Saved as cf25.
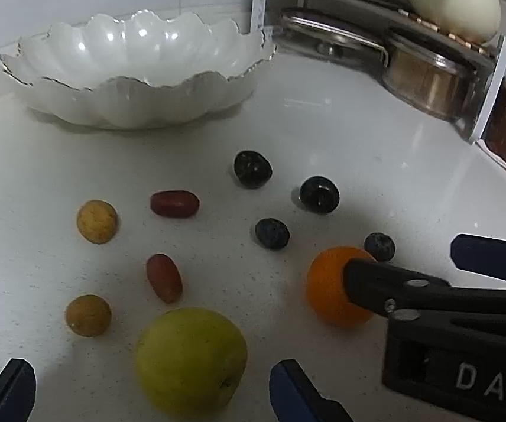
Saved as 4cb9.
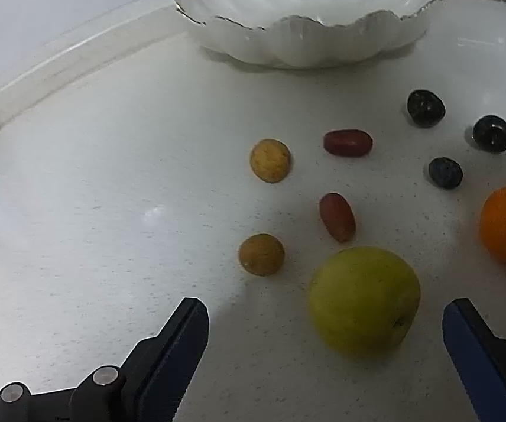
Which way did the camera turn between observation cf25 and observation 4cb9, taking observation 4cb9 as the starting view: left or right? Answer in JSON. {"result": "right"}
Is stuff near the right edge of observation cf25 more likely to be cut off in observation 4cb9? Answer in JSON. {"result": "yes"}
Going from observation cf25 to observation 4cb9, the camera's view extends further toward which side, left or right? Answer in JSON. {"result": "left"}
